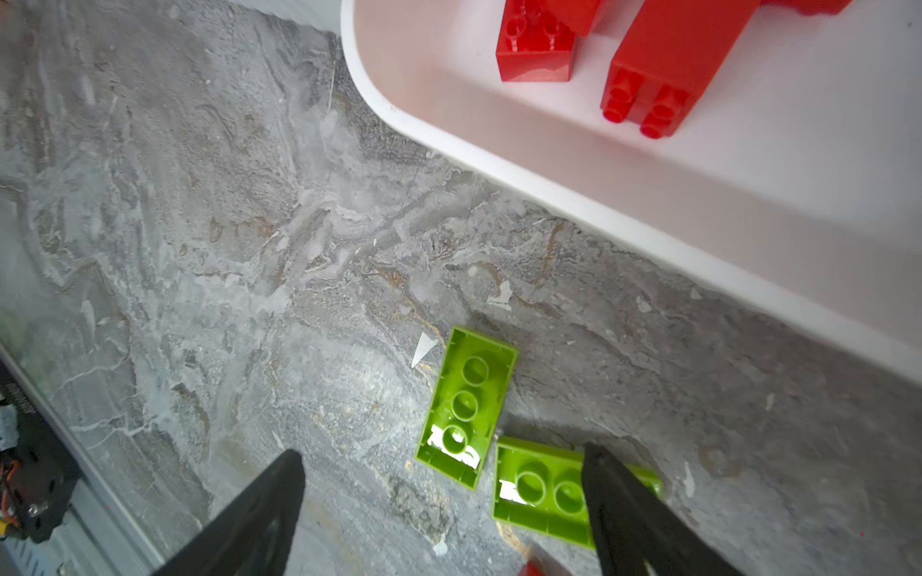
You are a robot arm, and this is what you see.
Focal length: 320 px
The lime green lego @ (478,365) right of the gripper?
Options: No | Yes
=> Yes
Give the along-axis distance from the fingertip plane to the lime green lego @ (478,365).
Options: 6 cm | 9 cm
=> 6 cm
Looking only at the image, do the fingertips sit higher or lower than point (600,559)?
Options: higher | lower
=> higher
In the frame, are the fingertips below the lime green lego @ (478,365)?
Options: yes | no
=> yes
